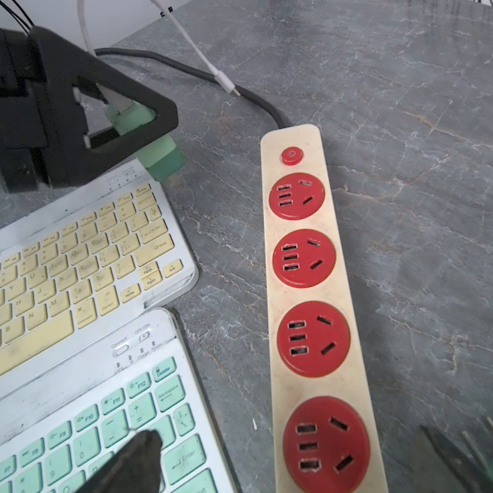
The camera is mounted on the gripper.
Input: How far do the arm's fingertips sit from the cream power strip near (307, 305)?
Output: approximately 7.3 centimetres
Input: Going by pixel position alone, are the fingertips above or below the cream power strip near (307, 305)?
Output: below
